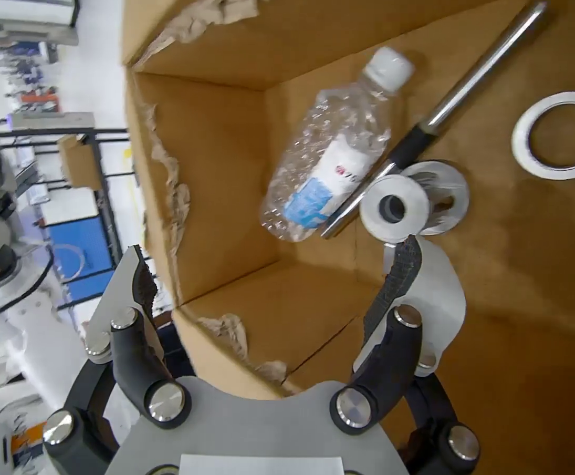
Input: is pixel 46,358 further away than 14cm from cam
Output: yes
Input: Work out how far pixel 16,238 is from pixel 159,106.
Output: 26.4cm
Input: What's the straight distance from pixel 198,187 over to pixel 157,80?
Output: 11.1cm
Input: Give the depth of pixel 164,166 relative to the camera.
Output: 24.3cm
Input: How much distance lies between pixel 46,358 and pixel 164,166, point to point?
Output: 34.5cm
Input: Please tell me the depth of pixel 231,105 as seen from the camera.
Output: 29.5cm
